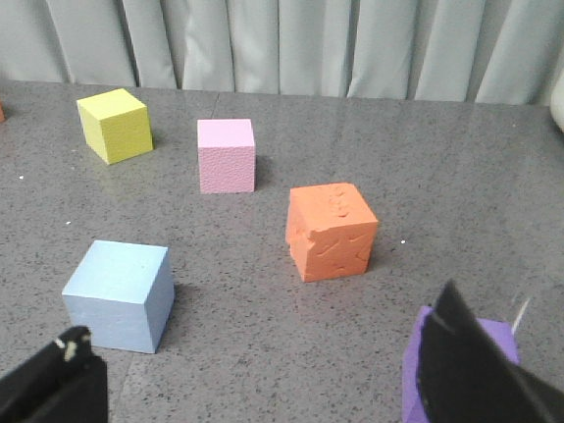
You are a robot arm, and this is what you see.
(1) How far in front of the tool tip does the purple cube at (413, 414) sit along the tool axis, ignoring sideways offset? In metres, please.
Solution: Looks like 0.153 metres.
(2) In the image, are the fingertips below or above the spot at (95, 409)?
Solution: The fingertips appear above the spot at (95, 409) in the image.
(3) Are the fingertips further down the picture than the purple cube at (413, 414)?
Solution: No.
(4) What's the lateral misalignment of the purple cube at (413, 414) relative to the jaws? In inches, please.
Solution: Around 4.0 inches right.
